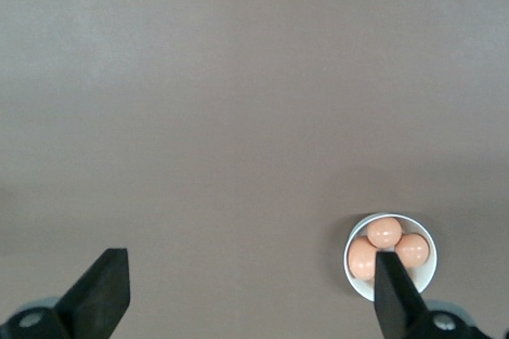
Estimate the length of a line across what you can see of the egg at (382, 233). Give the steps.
Actual span ≈ 4.2 cm
Opposite edges: (367, 233), (401, 233)
Span in the image = 401 − 367 = 34 px
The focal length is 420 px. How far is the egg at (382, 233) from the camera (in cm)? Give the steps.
Distance from the camera = focal length × actual span / span in the image = 420 × 4.2 / 34 = 51.9 cm
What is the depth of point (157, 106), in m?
0.567
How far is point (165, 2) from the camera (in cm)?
55.6
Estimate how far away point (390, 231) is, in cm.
52.5
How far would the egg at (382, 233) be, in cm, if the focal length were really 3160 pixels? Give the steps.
Distance from the camera = focal length × actual span / span in the image = 3160 × 4.2 / 34 = 390.4 cm
